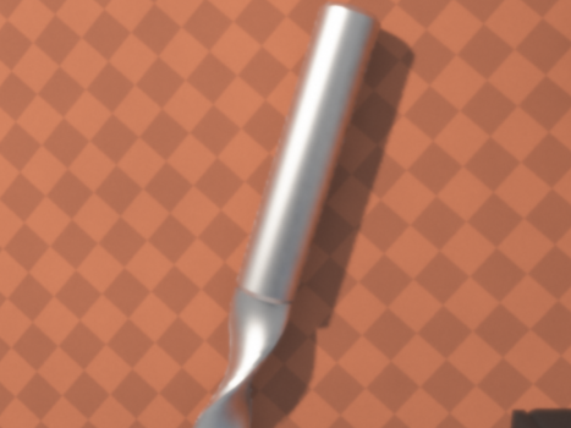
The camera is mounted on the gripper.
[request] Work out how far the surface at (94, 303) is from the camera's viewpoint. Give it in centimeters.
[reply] 17.4
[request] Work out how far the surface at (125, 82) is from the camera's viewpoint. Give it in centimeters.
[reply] 17.0
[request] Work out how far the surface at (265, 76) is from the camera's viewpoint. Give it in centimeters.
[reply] 16.6
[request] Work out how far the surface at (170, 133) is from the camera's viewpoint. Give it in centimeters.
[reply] 16.9
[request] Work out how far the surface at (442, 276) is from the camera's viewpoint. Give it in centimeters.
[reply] 16.4
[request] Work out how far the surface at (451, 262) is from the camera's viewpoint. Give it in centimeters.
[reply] 16.4
